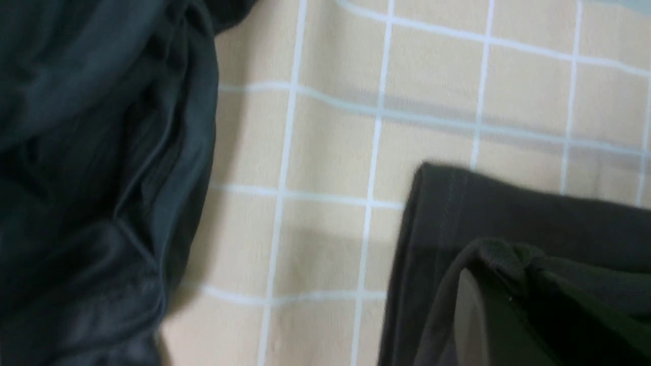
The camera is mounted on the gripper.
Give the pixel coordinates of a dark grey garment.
<92, 177>

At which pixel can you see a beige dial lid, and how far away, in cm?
Beige dial lid not found

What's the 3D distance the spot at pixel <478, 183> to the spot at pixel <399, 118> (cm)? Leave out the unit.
4.6

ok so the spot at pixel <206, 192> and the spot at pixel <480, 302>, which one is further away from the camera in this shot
spot at pixel <206, 192>

